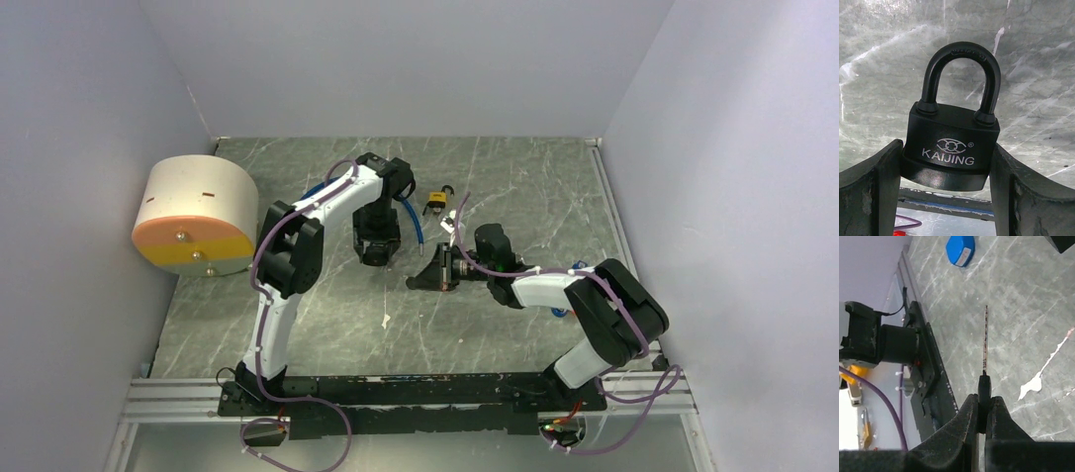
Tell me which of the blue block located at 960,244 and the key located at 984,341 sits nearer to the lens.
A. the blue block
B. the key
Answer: B. the key
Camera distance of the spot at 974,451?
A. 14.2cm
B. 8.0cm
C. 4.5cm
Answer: B. 8.0cm
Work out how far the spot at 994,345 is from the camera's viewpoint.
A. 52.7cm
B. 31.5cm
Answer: B. 31.5cm
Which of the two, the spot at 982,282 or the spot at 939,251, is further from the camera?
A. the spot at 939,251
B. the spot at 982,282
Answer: A. the spot at 939,251
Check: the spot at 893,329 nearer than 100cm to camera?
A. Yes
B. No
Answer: A. Yes
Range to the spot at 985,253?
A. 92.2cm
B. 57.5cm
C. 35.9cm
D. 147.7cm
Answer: C. 35.9cm
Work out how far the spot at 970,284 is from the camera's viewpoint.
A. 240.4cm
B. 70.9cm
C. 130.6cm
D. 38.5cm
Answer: D. 38.5cm
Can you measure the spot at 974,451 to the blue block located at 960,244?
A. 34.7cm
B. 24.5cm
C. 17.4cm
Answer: A. 34.7cm
